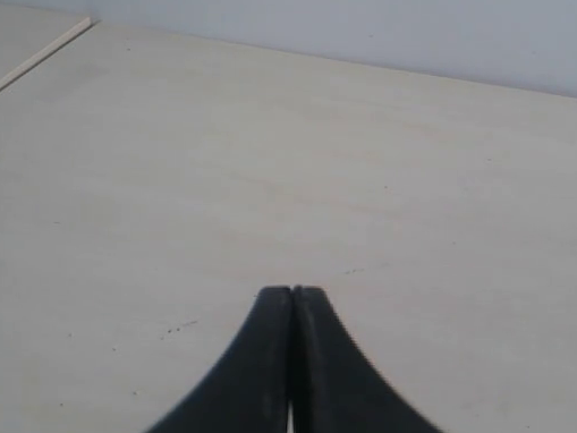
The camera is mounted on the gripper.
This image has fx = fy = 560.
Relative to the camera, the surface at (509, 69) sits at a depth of 65 centimetres.
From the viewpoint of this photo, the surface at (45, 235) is 39 centimetres away.
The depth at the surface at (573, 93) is 65 centimetres.
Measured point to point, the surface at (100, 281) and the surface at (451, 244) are 25 centimetres apart.
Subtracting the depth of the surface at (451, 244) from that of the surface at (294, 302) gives -31 centimetres.
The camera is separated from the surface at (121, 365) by 31 centimetres.
